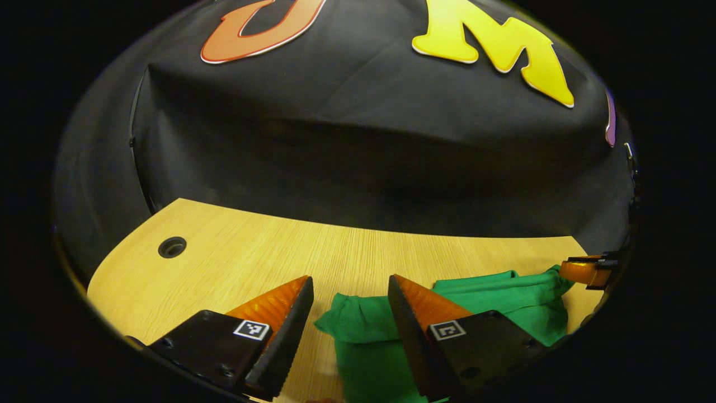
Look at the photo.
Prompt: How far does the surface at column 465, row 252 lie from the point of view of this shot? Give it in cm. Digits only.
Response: 21.9

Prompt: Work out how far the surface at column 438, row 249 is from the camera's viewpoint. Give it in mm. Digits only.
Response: 225

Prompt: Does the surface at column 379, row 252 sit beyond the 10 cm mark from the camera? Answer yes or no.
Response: yes

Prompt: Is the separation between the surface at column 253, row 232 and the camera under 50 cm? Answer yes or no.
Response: yes

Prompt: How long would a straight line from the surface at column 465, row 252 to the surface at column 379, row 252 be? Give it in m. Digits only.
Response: 0.130

